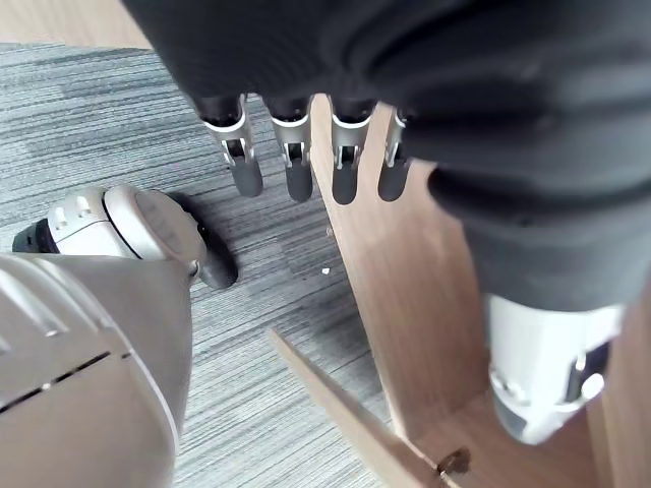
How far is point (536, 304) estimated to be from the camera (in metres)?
0.045

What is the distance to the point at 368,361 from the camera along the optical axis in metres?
0.674

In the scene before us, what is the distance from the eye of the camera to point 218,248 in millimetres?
529

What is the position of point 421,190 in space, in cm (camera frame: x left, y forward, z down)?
(-18.0, 64.2, -13.0)

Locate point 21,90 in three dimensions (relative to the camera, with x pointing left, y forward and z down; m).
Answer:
(0.465, 0.449, -0.240)

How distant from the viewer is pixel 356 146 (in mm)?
149

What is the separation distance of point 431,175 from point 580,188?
2.6cm

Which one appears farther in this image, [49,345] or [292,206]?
[292,206]

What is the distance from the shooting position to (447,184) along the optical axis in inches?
2.21

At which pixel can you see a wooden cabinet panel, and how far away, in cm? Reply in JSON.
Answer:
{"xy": [406, 306], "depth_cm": 64.1}

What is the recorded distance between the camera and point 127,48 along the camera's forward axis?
49.4 centimetres

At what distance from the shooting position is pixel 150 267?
243mm

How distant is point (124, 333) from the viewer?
0.182 metres

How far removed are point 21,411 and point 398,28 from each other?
0.177 metres

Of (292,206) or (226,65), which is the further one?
(292,206)

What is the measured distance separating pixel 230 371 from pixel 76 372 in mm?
460

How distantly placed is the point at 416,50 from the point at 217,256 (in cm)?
52.3

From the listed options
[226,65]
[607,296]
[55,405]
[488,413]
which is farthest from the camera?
[488,413]
